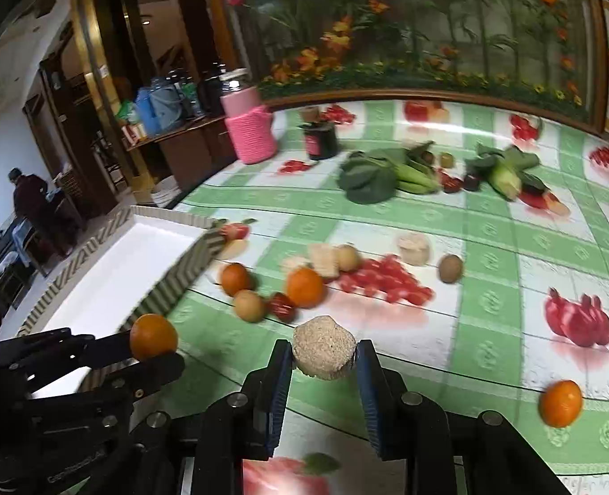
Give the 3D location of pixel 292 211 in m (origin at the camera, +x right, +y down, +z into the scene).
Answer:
(-0.016, -0.044, 0.338)

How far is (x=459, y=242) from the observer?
23.9 centimetres

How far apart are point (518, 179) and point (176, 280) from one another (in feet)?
1.368

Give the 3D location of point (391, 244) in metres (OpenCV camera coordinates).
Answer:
(0.084, -0.004, 0.255)

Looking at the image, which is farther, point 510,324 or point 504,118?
point 504,118

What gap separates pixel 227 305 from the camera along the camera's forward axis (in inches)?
9.50

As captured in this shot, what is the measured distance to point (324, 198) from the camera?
0.346m

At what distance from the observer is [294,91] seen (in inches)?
47.75

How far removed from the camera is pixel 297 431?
5.63 inches

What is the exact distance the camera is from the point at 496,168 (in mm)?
282

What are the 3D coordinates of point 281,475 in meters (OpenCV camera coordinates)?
(-0.016, 0.134, 0.121)

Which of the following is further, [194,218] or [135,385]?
[194,218]

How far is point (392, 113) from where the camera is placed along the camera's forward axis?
0.474 meters

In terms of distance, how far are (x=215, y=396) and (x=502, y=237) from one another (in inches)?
11.92

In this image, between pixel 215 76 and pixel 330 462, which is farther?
pixel 215 76

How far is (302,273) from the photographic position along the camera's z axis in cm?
21.3

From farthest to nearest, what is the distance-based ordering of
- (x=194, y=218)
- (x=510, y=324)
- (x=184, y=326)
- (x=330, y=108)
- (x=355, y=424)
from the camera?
(x=330, y=108), (x=194, y=218), (x=184, y=326), (x=510, y=324), (x=355, y=424)

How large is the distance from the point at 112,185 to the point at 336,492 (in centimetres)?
486.8

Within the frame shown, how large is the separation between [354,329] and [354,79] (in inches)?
48.74

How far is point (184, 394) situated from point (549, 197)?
0.489 metres

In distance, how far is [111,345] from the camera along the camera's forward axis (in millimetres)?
134

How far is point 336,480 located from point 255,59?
161.7 centimetres

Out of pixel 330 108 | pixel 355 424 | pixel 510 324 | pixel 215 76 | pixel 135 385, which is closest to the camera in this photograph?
pixel 135 385
